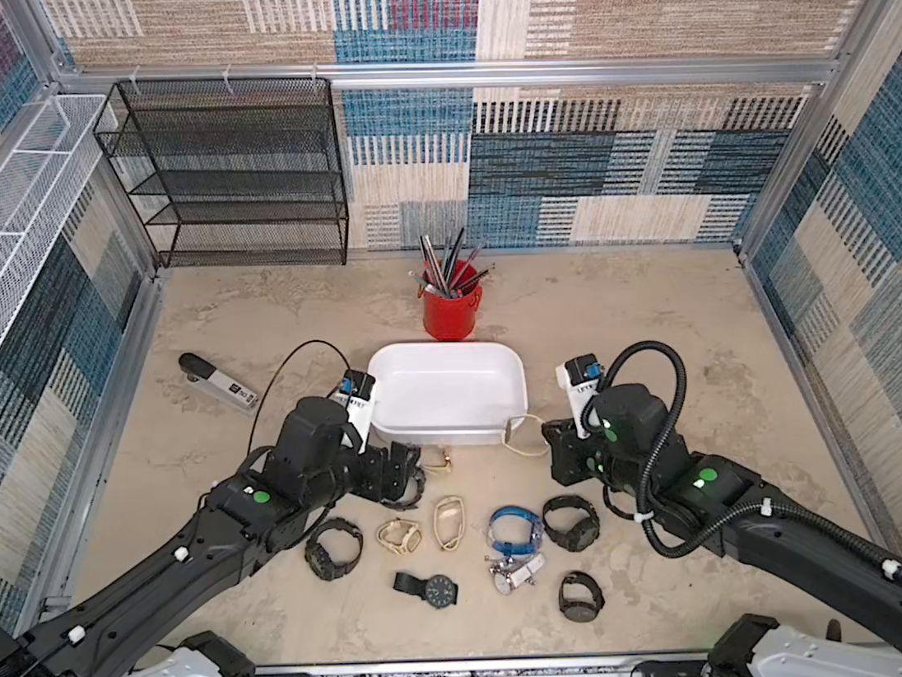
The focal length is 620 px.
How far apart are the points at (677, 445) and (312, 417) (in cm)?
37.0
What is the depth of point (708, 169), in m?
1.138
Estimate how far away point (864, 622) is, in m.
0.487
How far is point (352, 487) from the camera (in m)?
0.719
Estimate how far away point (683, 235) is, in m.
1.257
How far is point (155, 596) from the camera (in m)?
0.485
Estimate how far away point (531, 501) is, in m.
0.900
